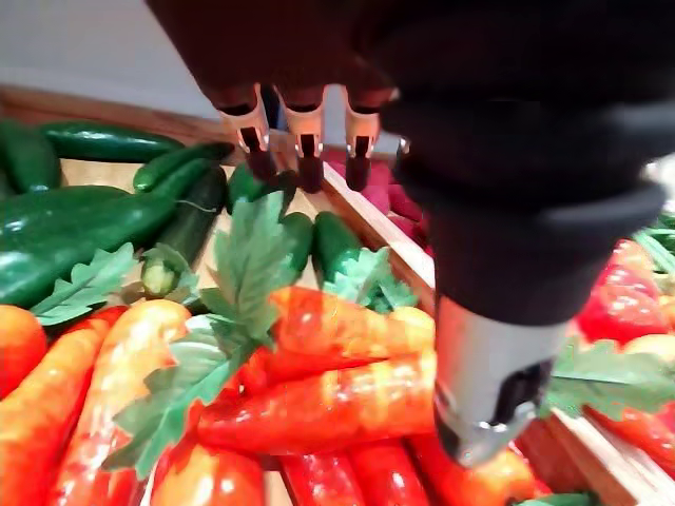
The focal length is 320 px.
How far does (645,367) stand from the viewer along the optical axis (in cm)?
12.1

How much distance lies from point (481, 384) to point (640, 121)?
0.056 m

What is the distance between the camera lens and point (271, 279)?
13.9 centimetres

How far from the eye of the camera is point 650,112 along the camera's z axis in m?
0.043

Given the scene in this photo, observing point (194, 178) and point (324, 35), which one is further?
point (194, 178)

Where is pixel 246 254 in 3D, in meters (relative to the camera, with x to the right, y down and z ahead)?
(-0.042, -0.003, 0.133)

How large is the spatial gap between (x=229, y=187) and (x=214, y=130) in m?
0.169

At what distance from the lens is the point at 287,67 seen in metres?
0.073

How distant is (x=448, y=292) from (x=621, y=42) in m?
0.046

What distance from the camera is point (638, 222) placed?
50 millimetres

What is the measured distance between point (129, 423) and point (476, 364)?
0.116 metres

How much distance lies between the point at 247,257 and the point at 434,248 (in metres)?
0.089

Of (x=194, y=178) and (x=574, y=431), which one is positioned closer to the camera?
(x=574, y=431)

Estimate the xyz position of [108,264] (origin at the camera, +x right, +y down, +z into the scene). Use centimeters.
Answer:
(-15.7, 0.1, 21.0)

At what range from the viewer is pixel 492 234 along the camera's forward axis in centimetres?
5.4

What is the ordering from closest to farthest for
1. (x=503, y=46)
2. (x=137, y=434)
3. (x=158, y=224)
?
1. (x=503, y=46)
2. (x=137, y=434)
3. (x=158, y=224)

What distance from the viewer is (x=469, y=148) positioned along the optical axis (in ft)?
0.165

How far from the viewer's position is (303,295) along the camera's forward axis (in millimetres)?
142

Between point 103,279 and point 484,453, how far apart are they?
0.733 ft

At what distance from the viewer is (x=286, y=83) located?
0.261 feet

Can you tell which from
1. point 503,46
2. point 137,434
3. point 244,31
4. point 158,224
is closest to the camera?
point 503,46

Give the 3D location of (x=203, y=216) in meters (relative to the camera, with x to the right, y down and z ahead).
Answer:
(-0.144, -0.046, 0.321)

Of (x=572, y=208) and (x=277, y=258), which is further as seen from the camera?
(x=277, y=258)
